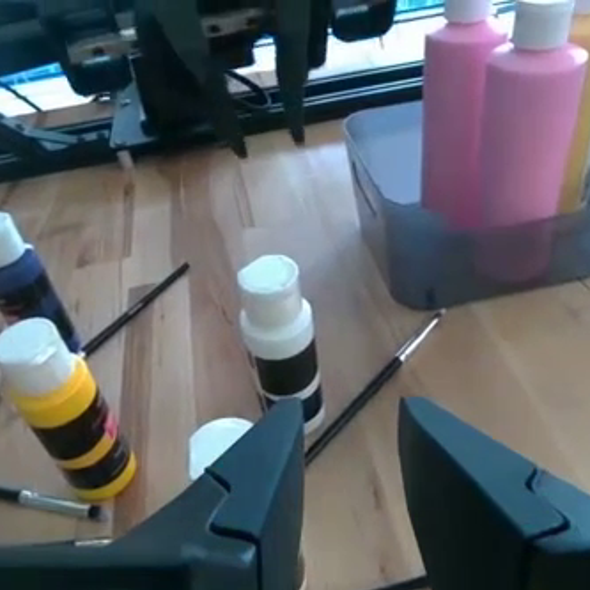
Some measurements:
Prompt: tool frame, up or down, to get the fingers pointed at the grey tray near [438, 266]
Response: Down

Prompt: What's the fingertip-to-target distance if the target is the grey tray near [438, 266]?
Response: Roughly 9.7 inches

